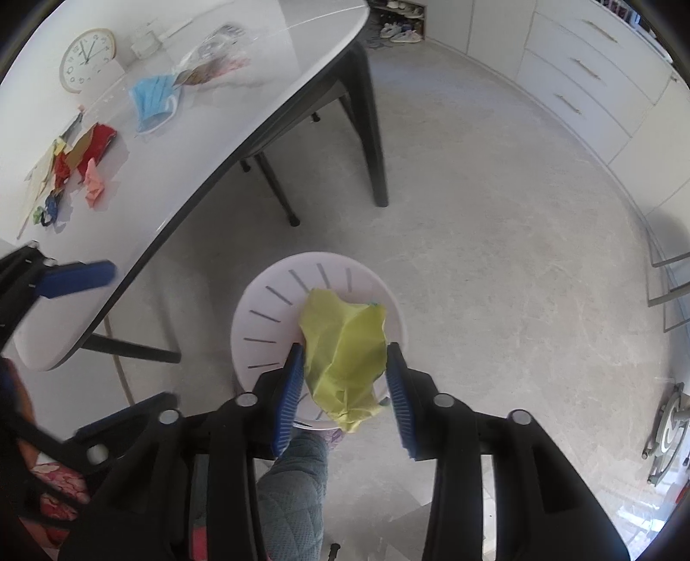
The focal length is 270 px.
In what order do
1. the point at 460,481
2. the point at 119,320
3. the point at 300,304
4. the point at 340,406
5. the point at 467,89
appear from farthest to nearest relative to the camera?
the point at 467,89 > the point at 119,320 > the point at 300,304 > the point at 340,406 > the point at 460,481

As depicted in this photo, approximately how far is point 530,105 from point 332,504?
7.513ft

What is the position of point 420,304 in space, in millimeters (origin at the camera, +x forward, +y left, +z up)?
(875, -257, -70)

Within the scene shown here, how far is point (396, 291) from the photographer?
2.944 feet

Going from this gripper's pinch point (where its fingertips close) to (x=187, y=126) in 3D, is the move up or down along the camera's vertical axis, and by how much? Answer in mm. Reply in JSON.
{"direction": "up", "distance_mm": 199}

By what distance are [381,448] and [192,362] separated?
797 millimetres

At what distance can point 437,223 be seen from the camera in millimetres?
944

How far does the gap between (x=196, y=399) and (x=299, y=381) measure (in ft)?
3.519

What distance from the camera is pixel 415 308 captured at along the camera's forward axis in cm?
87.3

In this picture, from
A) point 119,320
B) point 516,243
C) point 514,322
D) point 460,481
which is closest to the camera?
point 460,481

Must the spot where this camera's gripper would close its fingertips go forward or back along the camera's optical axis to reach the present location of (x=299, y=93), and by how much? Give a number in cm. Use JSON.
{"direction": "forward", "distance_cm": 7.3}

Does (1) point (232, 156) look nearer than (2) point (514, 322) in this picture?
Yes

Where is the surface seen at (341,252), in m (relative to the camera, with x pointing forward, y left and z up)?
(0.961, 0.011, 0.115)

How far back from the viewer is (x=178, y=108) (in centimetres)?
22.0

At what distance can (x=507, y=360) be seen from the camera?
0.780m

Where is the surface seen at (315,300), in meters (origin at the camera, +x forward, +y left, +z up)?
(0.120, 0.013, -0.008)

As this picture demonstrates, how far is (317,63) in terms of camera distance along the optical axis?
0.202m

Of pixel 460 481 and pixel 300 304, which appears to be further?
pixel 300 304

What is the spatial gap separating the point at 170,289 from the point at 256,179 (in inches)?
25.38

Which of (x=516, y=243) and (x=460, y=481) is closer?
(x=460, y=481)

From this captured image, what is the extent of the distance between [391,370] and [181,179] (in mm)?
213

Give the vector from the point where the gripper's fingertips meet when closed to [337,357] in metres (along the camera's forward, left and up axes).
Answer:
(-0.018, 0.004, 0.005)

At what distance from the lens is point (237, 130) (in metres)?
0.185

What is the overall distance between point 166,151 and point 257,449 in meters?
0.271

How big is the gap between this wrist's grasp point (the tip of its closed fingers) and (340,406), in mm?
26

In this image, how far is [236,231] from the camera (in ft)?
3.450

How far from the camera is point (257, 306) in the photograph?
0.418m
